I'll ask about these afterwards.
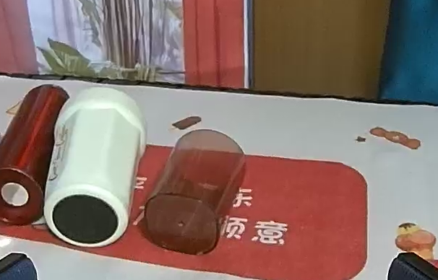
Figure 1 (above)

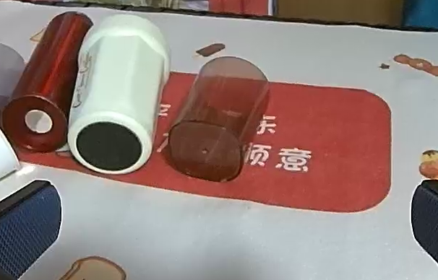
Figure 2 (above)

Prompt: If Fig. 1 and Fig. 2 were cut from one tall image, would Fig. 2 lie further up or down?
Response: down

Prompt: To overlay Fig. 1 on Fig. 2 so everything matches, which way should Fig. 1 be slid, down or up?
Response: up

